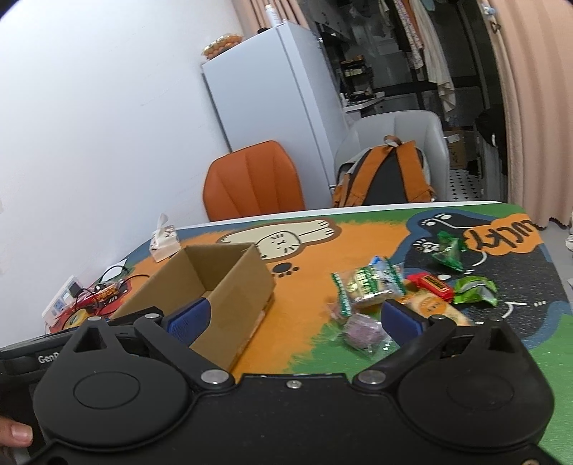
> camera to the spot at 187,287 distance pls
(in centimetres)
42.8 centimetres.
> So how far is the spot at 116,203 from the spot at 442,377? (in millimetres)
1094 millimetres.
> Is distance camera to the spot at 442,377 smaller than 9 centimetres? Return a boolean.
True
